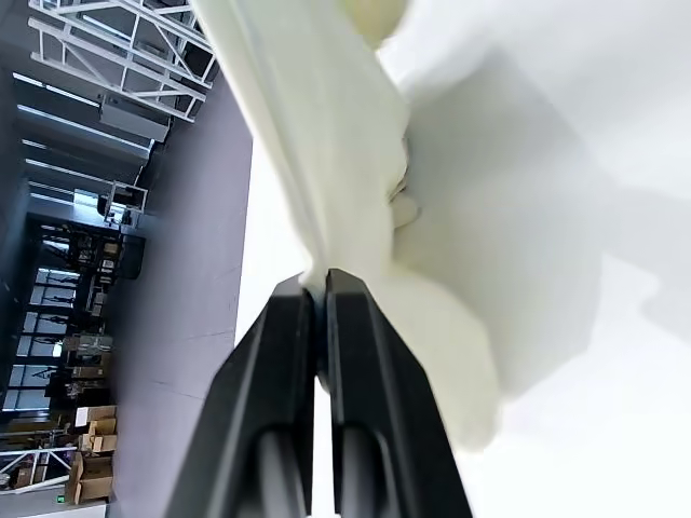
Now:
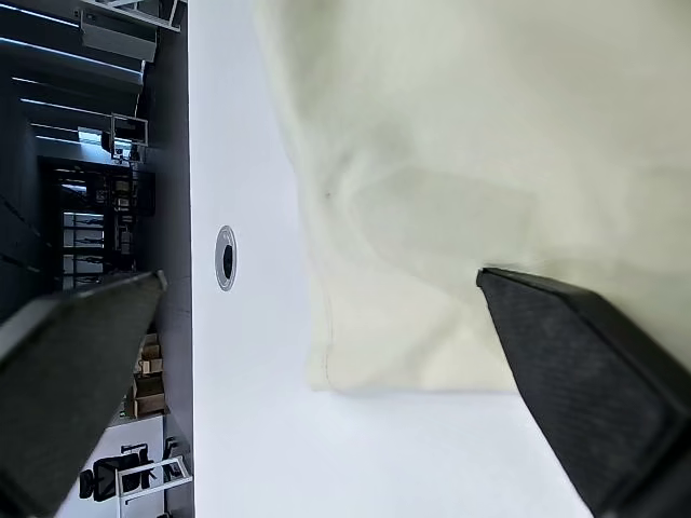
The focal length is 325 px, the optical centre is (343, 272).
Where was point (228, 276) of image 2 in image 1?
hidden
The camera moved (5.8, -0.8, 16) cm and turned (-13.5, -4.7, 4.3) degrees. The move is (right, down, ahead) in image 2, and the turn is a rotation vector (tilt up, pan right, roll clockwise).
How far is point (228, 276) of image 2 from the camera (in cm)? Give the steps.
In image 1: hidden, so can't triangulate
Depth by eye ~ 34.5 cm
